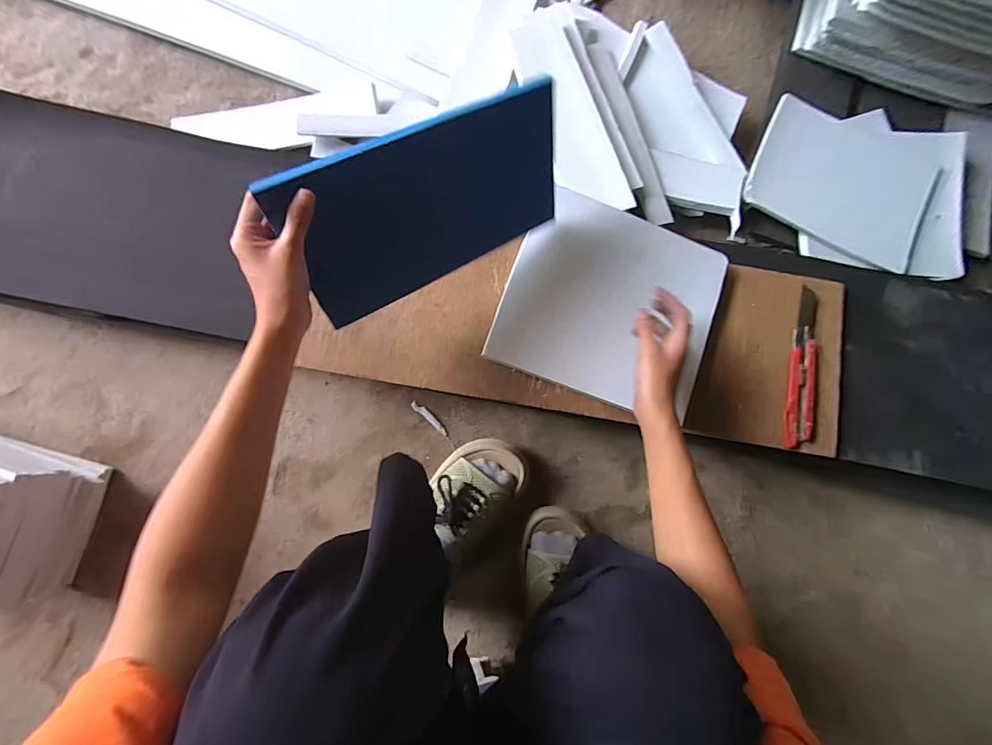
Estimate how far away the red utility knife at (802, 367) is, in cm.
52.2
